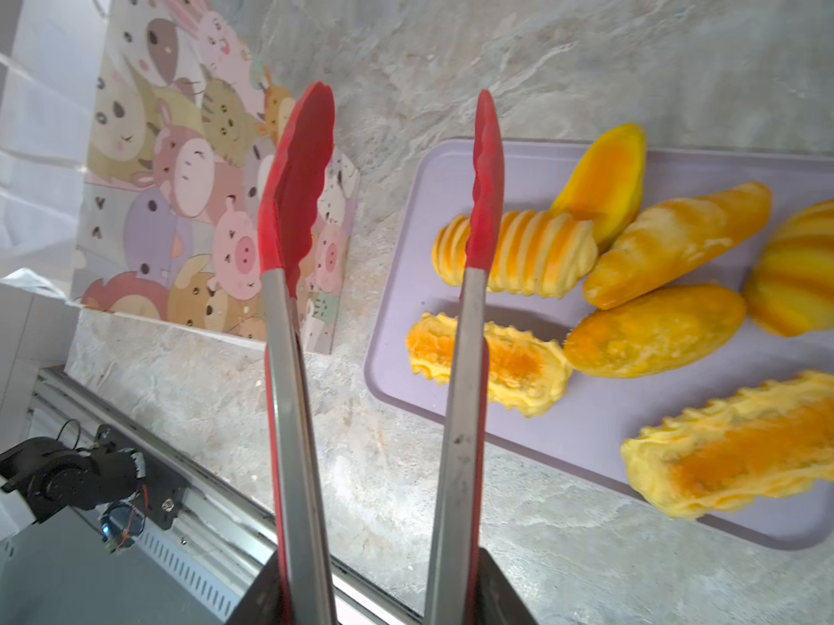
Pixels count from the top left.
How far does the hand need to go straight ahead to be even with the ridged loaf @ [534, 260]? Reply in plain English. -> About 23 cm along the axis.
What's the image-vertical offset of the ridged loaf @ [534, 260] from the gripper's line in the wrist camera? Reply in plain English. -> 2 cm up relative to the gripper axis.
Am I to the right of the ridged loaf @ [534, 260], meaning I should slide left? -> no
